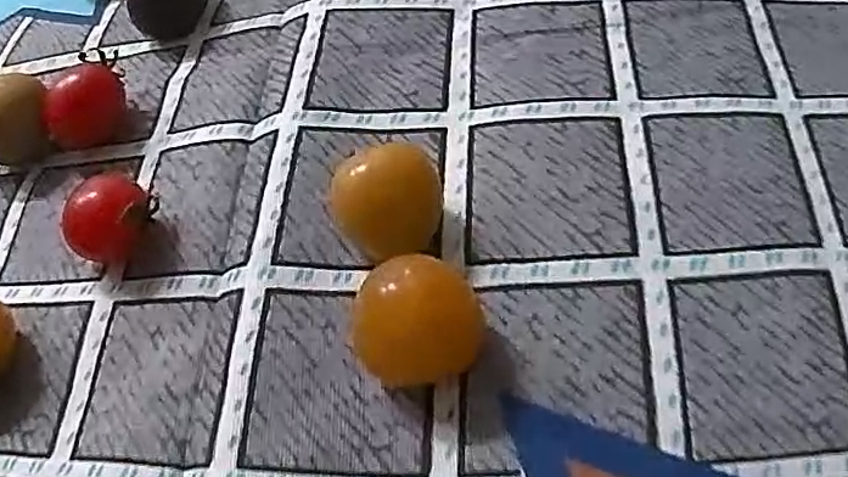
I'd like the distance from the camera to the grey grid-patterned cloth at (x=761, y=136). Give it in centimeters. I'd say 15.7 centimeters.
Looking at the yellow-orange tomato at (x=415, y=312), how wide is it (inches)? Approximately 0.9 inches.
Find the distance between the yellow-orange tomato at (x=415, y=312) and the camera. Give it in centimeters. The depth is 12.3 centimeters.
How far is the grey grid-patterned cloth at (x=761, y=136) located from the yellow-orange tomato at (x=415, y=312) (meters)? They're about 0.090 meters apart.
